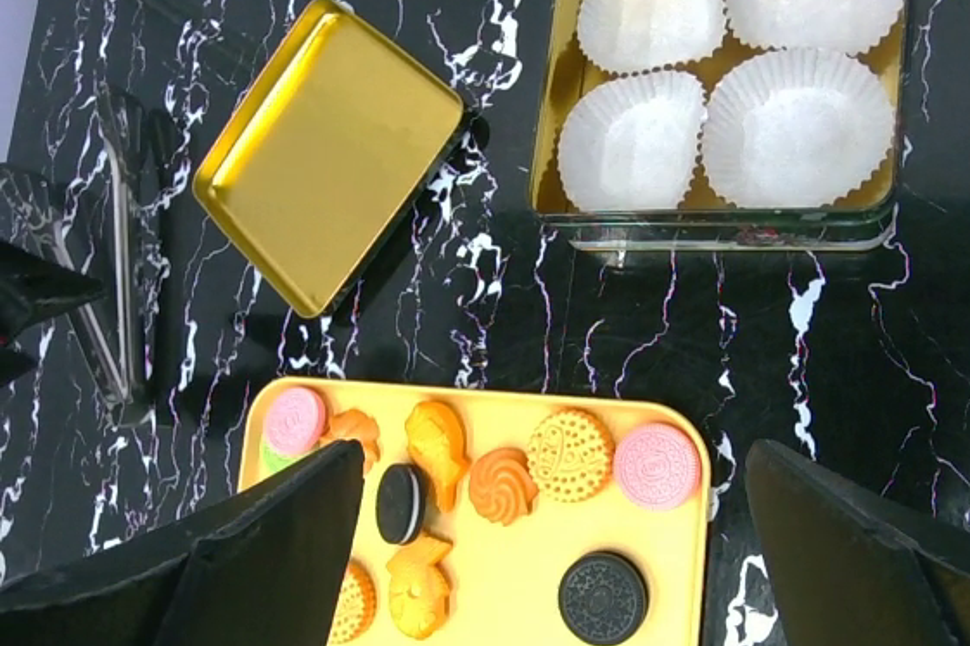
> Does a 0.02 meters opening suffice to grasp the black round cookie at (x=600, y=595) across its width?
No.
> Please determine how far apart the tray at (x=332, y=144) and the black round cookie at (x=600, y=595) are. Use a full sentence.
A straight line from the tray at (x=332, y=144) to the black round cookie at (x=600, y=595) would be 0.346 meters long.
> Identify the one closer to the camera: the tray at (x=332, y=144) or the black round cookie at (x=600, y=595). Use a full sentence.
Of the tray at (x=332, y=144) and the black round cookie at (x=600, y=595), the shallower in depth is the black round cookie.
